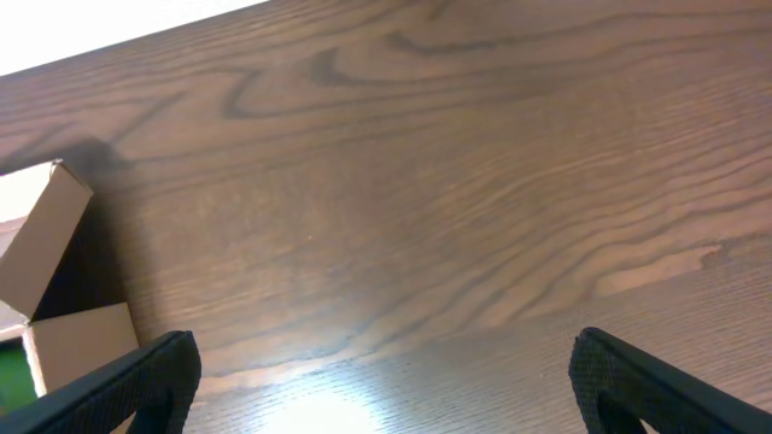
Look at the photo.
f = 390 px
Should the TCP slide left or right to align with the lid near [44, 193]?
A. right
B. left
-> B
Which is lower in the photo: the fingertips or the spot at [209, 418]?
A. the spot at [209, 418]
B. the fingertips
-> A
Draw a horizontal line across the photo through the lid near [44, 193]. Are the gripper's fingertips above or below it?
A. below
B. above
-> A
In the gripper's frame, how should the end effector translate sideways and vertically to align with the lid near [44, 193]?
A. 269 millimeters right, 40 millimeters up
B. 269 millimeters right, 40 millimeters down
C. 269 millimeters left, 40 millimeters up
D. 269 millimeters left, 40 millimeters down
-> D
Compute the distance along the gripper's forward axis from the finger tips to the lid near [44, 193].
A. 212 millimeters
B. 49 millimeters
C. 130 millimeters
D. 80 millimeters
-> A
